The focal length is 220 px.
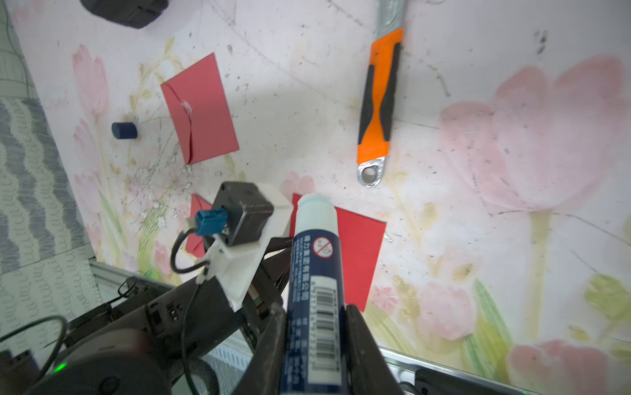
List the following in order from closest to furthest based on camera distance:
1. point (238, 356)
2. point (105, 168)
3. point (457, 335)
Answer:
point (457, 335), point (238, 356), point (105, 168)

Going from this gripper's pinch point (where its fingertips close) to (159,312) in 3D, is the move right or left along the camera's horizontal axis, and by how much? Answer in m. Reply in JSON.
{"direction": "left", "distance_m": 0.115}

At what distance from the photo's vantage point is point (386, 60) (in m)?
0.177

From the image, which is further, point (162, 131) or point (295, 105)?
point (162, 131)

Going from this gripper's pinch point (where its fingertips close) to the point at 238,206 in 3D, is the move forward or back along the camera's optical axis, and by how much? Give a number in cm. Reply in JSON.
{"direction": "forward", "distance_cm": 4.0}

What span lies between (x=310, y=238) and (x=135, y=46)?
40.3 centimetres

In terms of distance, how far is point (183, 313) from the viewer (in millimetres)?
167

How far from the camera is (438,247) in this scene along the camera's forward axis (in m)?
0.207

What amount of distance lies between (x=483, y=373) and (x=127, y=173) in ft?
1.936

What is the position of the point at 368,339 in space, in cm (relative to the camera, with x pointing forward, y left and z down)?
(7.0, -1.8, 4.4)

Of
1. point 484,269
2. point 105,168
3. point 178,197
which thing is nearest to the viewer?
point 484,269

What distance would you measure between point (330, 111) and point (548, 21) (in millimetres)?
159

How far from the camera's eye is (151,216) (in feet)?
1.361

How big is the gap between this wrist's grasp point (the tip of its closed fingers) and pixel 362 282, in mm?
172

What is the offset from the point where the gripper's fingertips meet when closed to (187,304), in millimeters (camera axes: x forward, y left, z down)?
(75, 97, 30)

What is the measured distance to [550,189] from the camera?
6.41 inches

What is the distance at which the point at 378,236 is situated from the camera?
0.230 meters

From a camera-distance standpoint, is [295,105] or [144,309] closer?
[144,309]

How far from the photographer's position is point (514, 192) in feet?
0.566

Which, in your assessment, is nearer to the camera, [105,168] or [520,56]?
[520,56]

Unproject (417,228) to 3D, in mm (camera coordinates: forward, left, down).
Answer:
(211, -101, 31)

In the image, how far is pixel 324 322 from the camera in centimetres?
7.9

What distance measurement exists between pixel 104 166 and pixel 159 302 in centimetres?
43.3

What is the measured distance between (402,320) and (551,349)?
11.8 centimetres

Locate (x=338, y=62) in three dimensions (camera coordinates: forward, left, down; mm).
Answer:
(206, -24, -113)

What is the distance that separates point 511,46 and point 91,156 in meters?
0.678

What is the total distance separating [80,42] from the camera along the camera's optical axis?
1.247 ft
